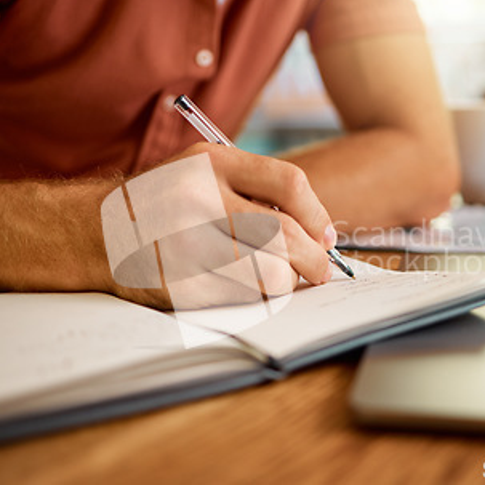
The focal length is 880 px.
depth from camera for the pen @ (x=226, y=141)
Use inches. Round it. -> 18in
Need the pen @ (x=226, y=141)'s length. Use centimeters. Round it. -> 13cm
